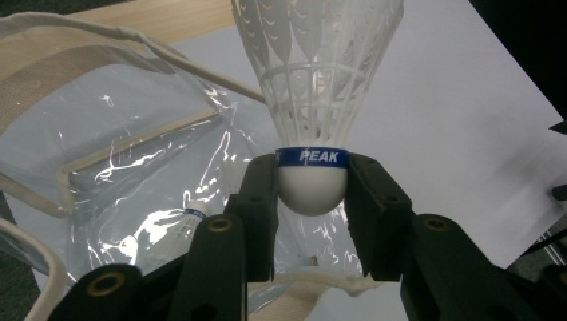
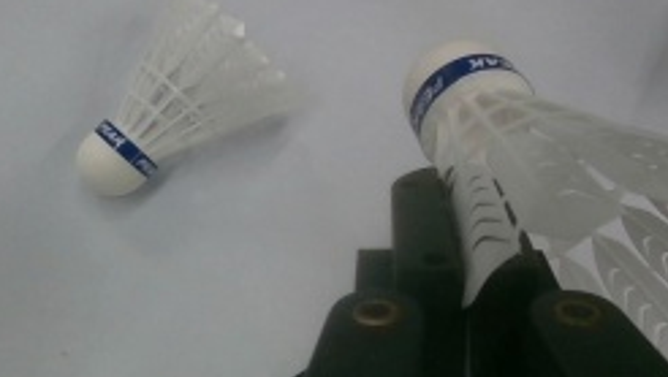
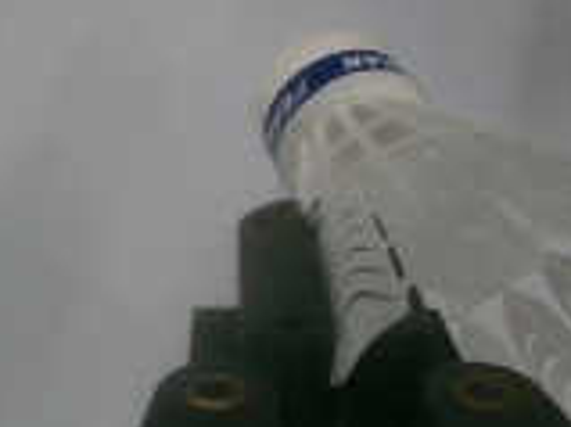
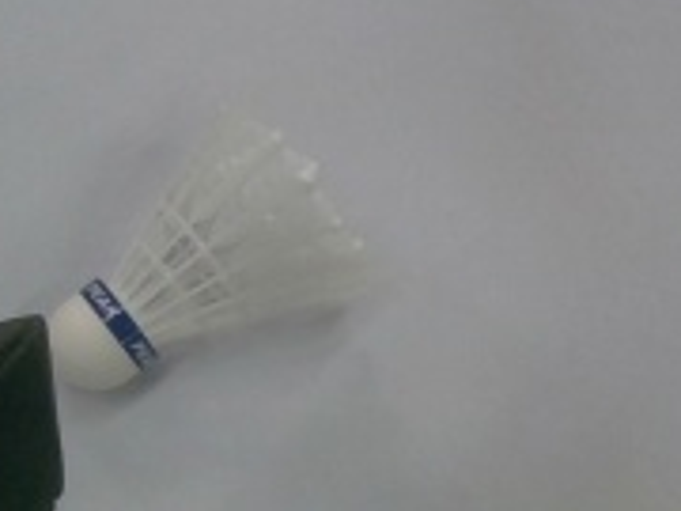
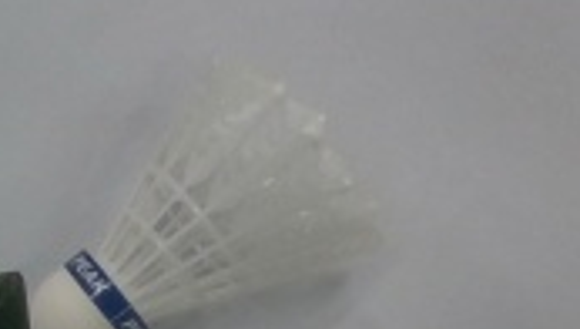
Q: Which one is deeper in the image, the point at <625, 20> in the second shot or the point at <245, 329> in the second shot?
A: The point at <625, 20> in the second shot.
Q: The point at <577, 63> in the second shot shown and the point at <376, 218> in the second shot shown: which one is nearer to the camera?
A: The point at <376, 218> in the second shot shown.
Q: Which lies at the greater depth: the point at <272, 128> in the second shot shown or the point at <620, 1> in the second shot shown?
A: The point at <620, 1> in the second shot shown.
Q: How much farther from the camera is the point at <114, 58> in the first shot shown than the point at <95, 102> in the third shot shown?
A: 4.3 cm.
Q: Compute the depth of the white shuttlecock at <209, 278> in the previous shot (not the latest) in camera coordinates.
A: About 20.2 cm.
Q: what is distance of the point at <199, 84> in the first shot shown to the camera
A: About 38.7 cm.
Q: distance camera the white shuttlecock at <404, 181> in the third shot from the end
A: About 10.8 cm.
